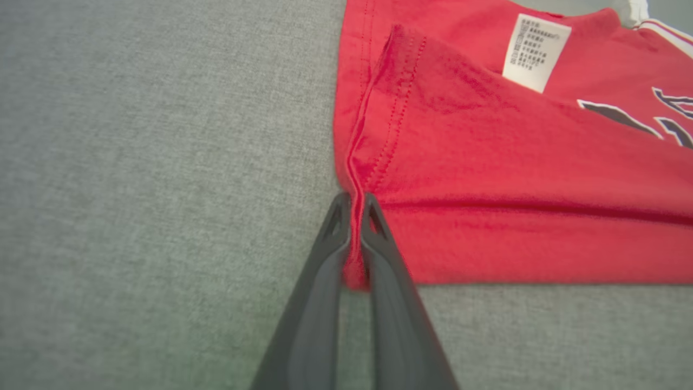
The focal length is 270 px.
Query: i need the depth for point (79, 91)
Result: About 11.0 cm from the camera.
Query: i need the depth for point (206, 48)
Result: About 13.3 cm from the camera.
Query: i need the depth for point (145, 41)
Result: About 13.1 cm from the camera.
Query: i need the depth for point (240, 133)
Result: About 11.2 cm from the camera.
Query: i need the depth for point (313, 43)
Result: About 14.6 cm from the camera.
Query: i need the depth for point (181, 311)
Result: About 8.3 cm from the camera.
